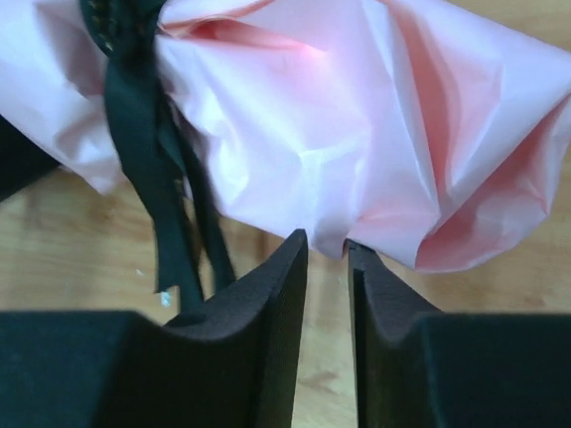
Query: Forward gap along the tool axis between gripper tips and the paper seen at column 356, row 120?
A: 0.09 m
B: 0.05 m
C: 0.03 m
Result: C
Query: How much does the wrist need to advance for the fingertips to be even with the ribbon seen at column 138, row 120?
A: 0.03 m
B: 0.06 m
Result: B
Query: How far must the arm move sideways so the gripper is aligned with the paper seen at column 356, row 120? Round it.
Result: Right by 0.01 m
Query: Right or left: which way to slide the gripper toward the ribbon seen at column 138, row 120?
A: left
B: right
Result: A
